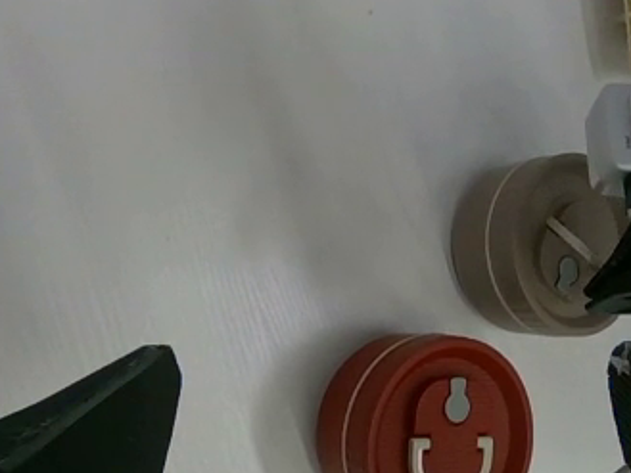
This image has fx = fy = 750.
How much approach distance remains between the fingertips and the red lid?
=> 4.3 inches
Left or right of the claw is the red lid?
=> right
